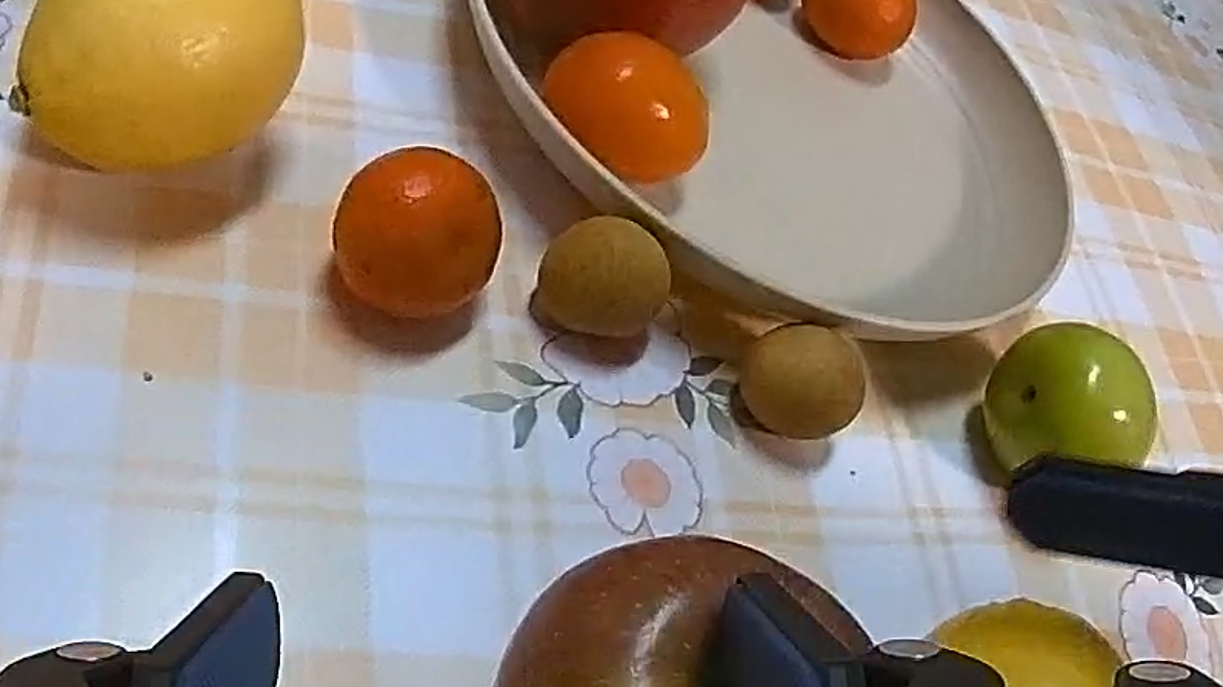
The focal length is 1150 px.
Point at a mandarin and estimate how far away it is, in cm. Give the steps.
Pixel: (416, 229)
Opposite edges: (417, 146), (417, 325)
Size in the image = 325 - 146 = 179 px
Physical size ≈ 3.7 cm
Depth = focal length · physical size / size in the image = 1150 · 3.7 / 179 = 23.8 cm
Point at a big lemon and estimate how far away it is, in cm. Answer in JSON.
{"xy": [162, 42], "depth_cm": 21.2}
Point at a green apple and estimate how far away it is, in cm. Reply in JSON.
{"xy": [1074, 395], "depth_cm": 25.1}
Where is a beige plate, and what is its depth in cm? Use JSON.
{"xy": [905, 211], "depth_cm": 32.4}
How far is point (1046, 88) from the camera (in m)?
0.410
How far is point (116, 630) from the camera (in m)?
0.190
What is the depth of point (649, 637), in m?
0.151
